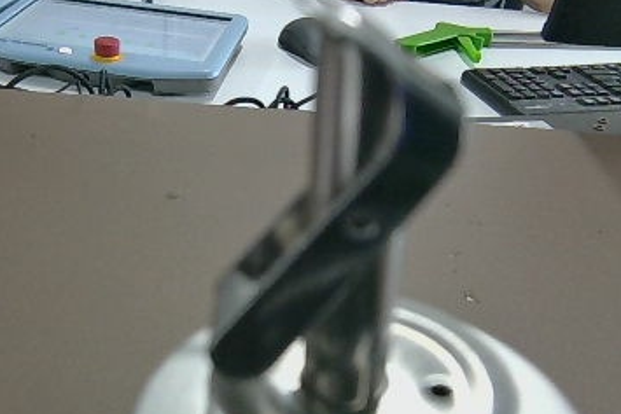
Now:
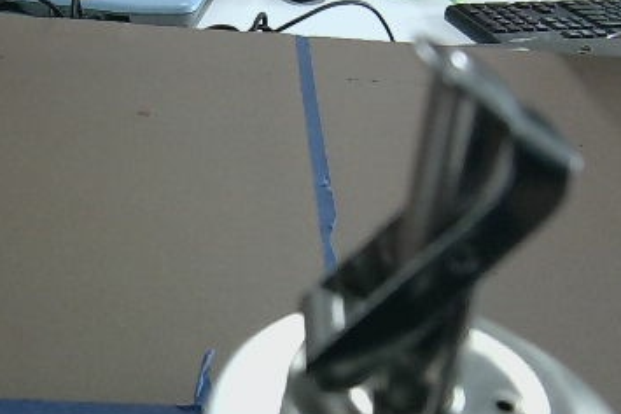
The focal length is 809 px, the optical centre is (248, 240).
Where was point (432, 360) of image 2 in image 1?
moved
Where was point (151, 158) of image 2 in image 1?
[179, 244]
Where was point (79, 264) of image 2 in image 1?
[111, 359]
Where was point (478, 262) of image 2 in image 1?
on the gripper
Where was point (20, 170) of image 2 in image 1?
[52, 258]
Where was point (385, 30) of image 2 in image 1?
hidden
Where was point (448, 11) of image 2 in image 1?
[465, 76]
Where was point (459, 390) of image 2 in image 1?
moved
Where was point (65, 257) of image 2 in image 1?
[98, 352]
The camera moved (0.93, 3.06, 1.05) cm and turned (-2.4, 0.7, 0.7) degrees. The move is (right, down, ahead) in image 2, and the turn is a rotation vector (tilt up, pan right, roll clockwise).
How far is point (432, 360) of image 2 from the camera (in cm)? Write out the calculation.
Match in image 1: it moved, so can't triangulate
Depth ≈ 8.6 cm
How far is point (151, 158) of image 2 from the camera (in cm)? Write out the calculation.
Match in image 1: (179, 244)
Lens distortion: small
Corrected for the turn = (179, 244) rotated by (2.4, -0.7, -0.7) degrees = (169, 211)
Disparity in y = 211 − 158 = 53 px
Pixels from centre = 211 − 240 = -29 px
Depth = (focal length × move down − pixels from centre × move ahead) ÷ disparity = (809 × 3.06 − (-29) × 1.05) ÷ 53 = (2475.54 − (-30.45)) ÷ 53 = 2505.99 ÷ 53 = 47.3 cm
